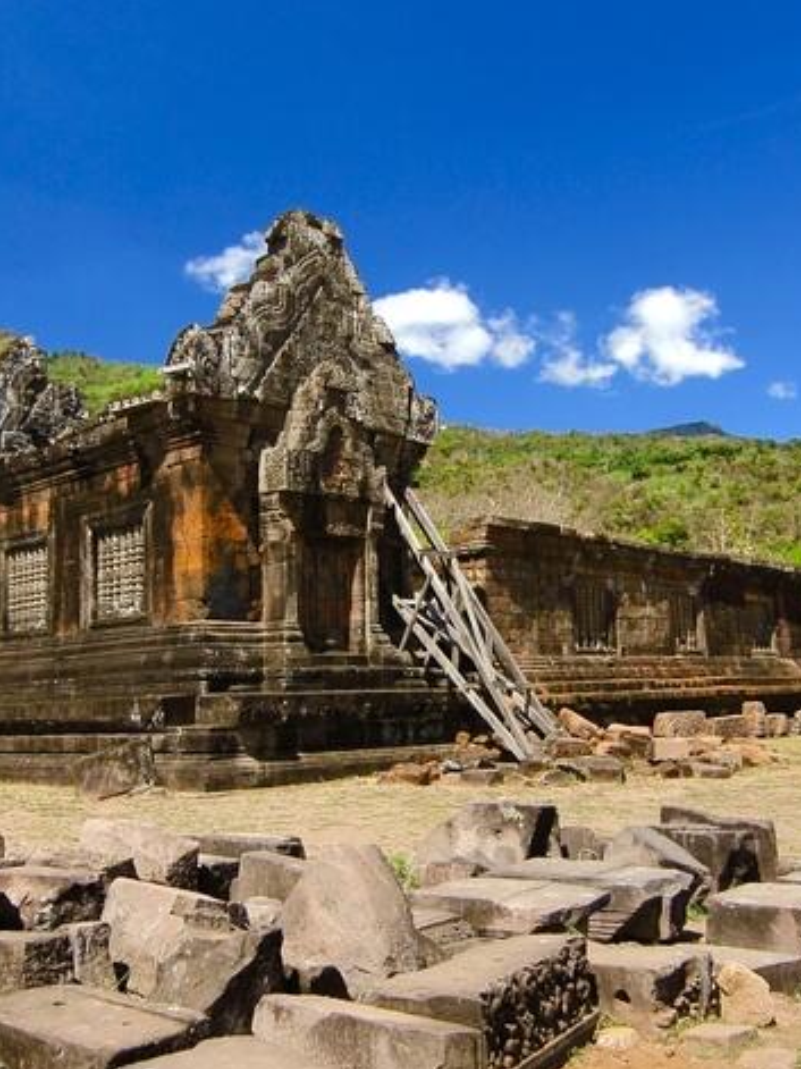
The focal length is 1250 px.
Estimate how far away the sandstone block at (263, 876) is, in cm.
562.9
